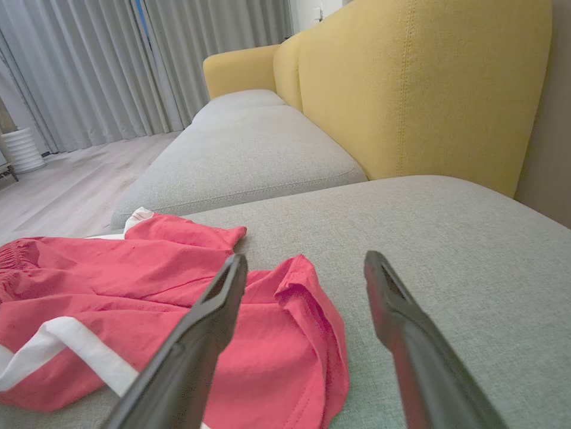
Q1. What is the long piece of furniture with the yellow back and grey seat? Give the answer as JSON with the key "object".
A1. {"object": "sofa"}

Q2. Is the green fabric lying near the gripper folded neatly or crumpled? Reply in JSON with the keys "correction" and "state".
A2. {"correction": "the fabric is pinkish red with white stripes, not green", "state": "crumpled"}

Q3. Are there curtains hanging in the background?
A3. Yes, there are.

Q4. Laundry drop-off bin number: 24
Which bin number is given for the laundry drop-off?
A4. The laundry drop-off bin is number 24.

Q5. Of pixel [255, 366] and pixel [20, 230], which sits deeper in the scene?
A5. pixel [20, 230]

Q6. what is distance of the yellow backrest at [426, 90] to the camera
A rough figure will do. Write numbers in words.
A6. fifty-one centimetres

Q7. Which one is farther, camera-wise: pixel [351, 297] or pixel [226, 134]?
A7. pixel [226, 134]

